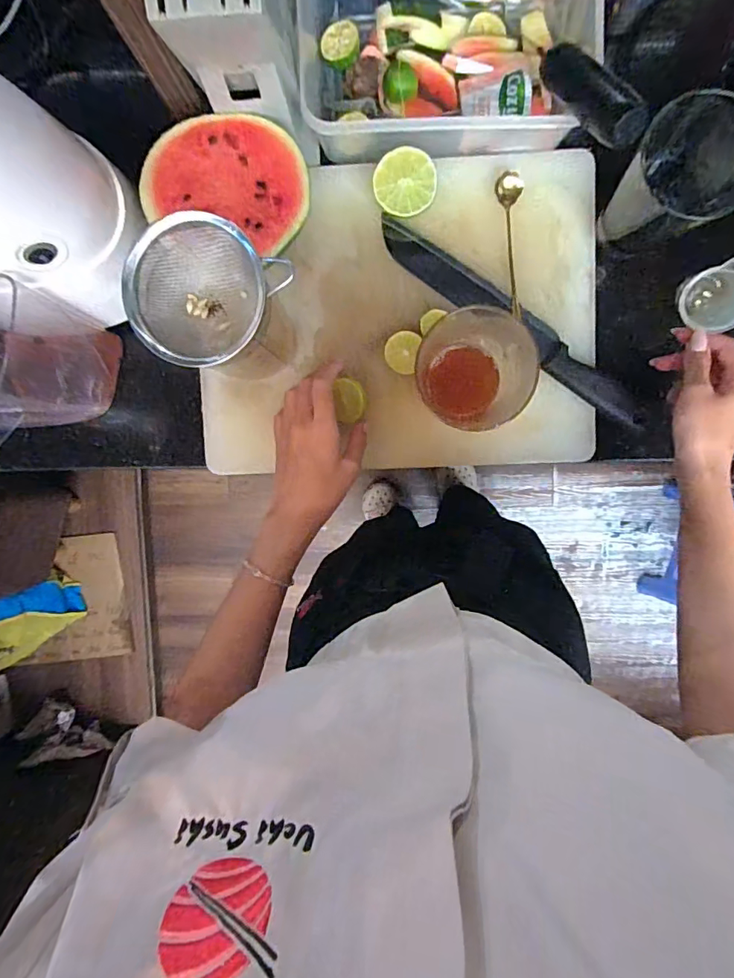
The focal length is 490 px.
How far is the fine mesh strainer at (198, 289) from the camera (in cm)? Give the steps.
Edges: (236, 226), (151, 353)
Actual size parallel to the image plane: about 10.8 cm
Size in pixels = sqrt((236 - 151)^2 + (353 - 226)^2) = 153 px
Distance from the camera = focal length * actual size / size in pixels = 490 * 10.8 / 153 = 34.6 cm
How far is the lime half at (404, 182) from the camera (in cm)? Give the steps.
Edges: (404, 146), (404, 218)
Actual size parallel to the image plane: about 6.8 cm
Size in pixels = 218 - 146 = 72 px
Distance from the camera = focal length * actual size / size in pixels = 490 * 6.8 / 72 = 46.3 cm
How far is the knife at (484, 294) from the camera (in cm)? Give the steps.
Edges: (382, 228), (646, 421)
Actual size parallel to the image plane: about 32.2 cm
Size in pixels = sqrt((646 - 382)^2 + (421 - 228)^2) = 327 px
Distance from the camera = focal length * actual size / size in pixels = 490 * 32.2 / 327 = 48.3 cm
